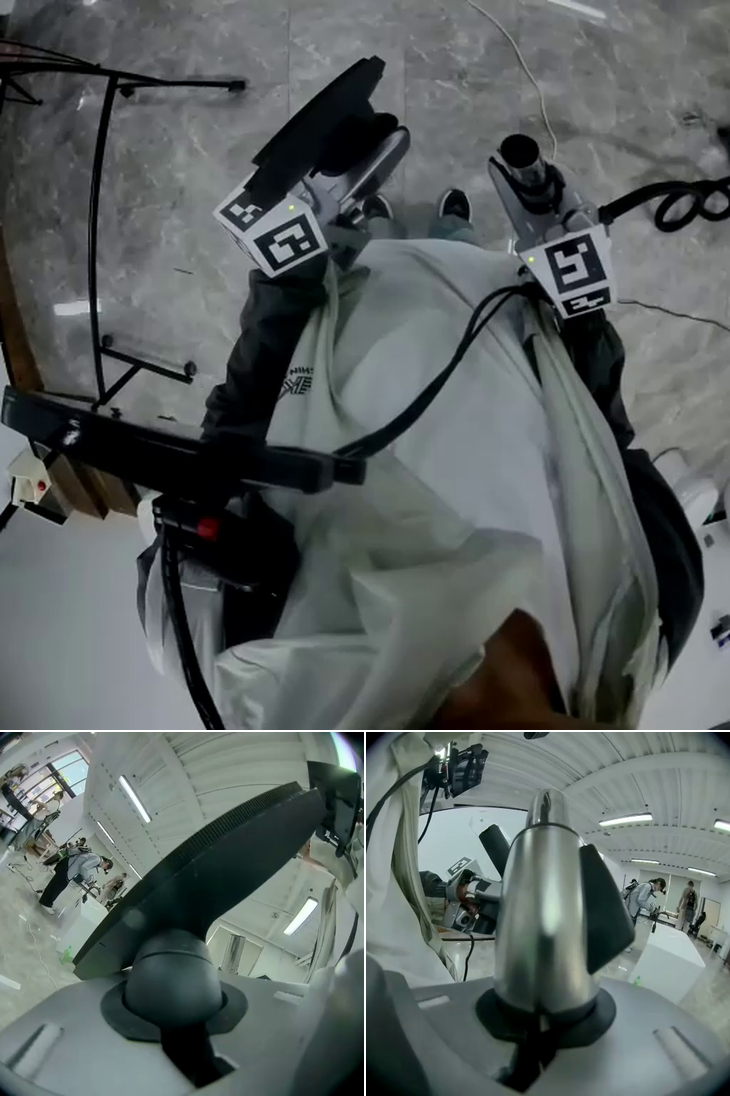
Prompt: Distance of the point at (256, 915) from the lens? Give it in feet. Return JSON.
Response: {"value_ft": 8.5}

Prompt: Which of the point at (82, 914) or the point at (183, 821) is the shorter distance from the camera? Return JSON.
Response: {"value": "point at (82, 914)"}

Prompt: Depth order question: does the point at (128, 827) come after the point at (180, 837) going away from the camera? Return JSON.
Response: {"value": true}

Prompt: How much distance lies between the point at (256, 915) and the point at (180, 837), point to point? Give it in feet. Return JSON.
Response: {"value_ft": 9.0}

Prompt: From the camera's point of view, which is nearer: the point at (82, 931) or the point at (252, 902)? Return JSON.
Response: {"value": "point at (82, 931)"}

